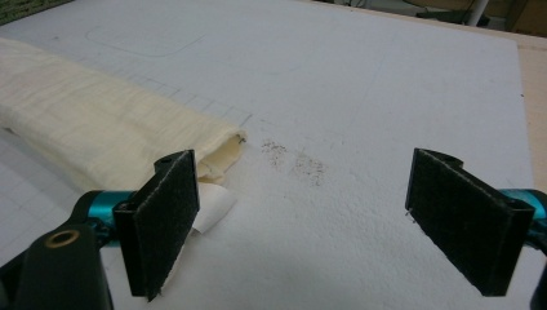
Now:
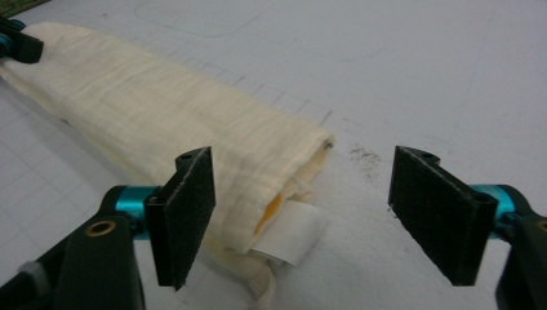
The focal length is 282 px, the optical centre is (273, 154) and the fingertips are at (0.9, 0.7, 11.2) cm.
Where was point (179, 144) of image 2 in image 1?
[118, 149]
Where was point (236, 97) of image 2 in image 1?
[167, 106]
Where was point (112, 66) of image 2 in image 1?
[57, 80]
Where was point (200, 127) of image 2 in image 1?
[136, 135]
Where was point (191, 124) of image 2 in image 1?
[129, 133]
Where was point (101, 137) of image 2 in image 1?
[43, 142]
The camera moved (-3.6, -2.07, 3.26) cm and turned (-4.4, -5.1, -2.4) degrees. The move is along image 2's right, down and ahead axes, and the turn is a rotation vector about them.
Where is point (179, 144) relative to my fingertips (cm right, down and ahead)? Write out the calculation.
Match in image 1: (118, 149)
Lens distortion: small, but the shift is too small to rely on once the turn is undone
Estimated depth ≈ 16.4 cm
Right of the camera = (x − centre x) × depth / focal length = (179 − 273) × 16.4 / 282 = -5.5 cm
Down from the camera = (y − centre y) × depth / focal length = (144 − 154) × 16.4 / 282 = -0.6 cm
Offset = (right, down, depth) − fingertips = (-5.5, -0.6, 16.4) − (0.9, 0.7, 11.2) = (-6.4, -1.3, 5.2) cm
Between the fingers? no
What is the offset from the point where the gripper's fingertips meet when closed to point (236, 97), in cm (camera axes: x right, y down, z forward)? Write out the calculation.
Match in image 1: (167, 106)
Lens distortion: small
Without the rotation = (167, 106) rotated by (4.4, 5.1, 2.4) degrees = (196, 81)
Shift in x = 196 − 236 = -40 px
Pixels from centre = 196 − 273 = -77 px
Depth = (focal length × move right − pixels from centre × move ahead) / shift = (282 × (-3.6) − (-77) × 3.26) / (-40) = (-1015.2 − (-251.02)) / (-40) = -764.18 / (-40) = 19.1 cm
Right of the camera = (x − centre x) × depth / focal length = (236 − 273) × 19.1 / 282 = -2.5 cm
Down from the camera = (y − centre y) × depth / focal length = (97 − 154) × 19.1 / 282 = -3.9 cm
Offset = (right, down, depth) − fingertips = (-2.5, -3.9, 19.1) − (0.9, 0.7, 11.2) = (-3.4, -4.6, 7.9) cm
Between the fingers? no
